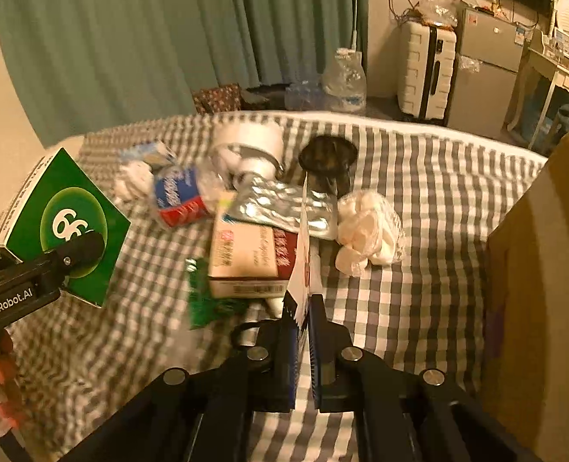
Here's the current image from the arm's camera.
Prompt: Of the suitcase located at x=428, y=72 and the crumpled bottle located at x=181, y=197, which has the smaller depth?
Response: The crumpled bottle is in front.

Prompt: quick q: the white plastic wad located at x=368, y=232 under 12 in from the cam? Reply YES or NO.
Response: YES.

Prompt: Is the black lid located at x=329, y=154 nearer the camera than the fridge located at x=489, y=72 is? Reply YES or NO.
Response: YES.

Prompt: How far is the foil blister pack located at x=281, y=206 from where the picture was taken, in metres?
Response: Depth: 0.231 m.

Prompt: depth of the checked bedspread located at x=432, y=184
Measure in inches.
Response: That's 10.0 in.

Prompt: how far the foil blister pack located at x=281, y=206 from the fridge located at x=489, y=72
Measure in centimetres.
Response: It's about 150.1 cm.

